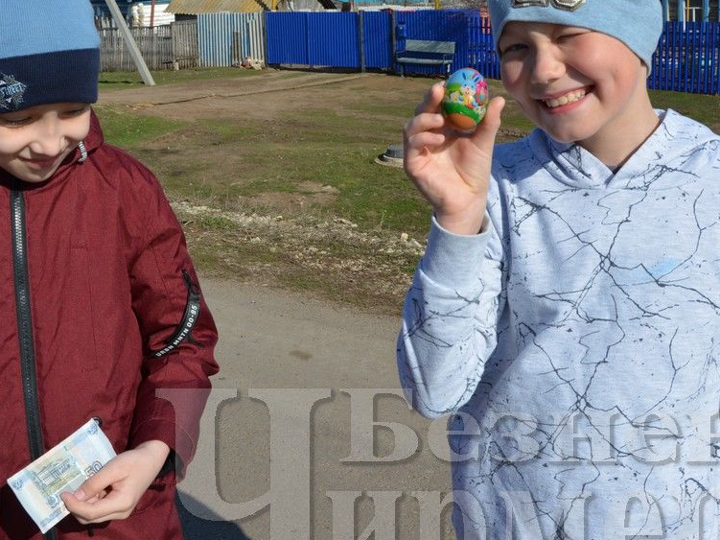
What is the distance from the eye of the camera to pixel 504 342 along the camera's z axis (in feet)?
5.77

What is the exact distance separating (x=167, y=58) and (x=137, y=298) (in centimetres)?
2949

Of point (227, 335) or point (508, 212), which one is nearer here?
point (508, 212)

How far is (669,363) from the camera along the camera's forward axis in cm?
171

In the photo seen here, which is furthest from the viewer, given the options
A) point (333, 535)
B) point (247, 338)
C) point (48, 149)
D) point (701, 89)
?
point (701, 89)

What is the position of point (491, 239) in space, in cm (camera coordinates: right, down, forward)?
(21, -5, 167)

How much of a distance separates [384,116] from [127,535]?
17.4 m

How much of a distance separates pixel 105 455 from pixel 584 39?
1.15 meters

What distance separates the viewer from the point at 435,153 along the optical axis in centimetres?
157

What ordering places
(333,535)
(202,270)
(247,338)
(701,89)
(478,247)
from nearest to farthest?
(478,247), (333,535), (247,338), (202,270), (701,89)

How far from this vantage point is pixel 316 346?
17.9 feet

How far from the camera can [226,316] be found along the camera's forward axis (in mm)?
5915

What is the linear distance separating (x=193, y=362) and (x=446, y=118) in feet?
2.89

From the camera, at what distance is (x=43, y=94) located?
73.4 inches

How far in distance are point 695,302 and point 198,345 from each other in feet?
3.33

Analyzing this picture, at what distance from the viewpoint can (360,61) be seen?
28002 mm

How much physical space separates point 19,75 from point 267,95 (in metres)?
21.3

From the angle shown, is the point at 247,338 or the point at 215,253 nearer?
the point at 247,338

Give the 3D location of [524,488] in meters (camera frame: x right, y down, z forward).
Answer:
(0.28, 0.37, 1.78)

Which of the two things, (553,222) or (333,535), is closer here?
(553,222)

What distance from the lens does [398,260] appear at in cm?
700

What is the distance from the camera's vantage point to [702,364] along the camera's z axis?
1.75m

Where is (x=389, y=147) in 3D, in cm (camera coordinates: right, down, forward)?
(37, -154, 1316)
